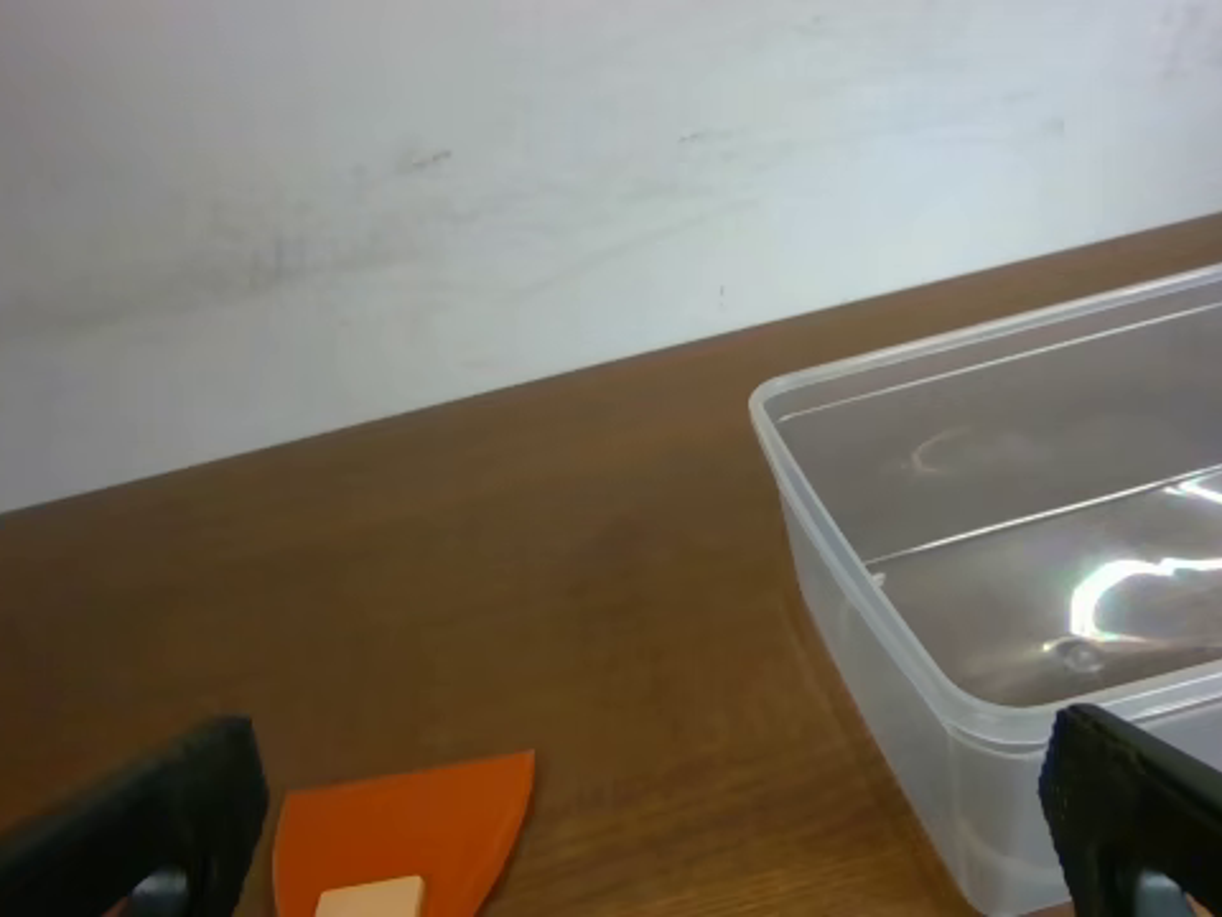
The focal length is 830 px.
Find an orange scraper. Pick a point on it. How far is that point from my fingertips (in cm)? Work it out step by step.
Where the fingertips would meet: at (652, 753), depth ≈ 9.5 cm
Orange scraper: at (428, 824), depth ≈ 29.1 cm
Ahead = object depth − fingertip depth = 29.1 − 9.5 = 19.6 cm
Right of the fingertips ≈ -8.1 cm
Down from the fingertips ≈ 9.5 cm
Total distance = √(ahead² + right² + down²) = √(19.6² + (-8.1)² + 9.5²) = 23.2 cm
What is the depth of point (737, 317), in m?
0.63
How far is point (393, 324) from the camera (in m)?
0.59
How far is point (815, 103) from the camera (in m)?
0.57
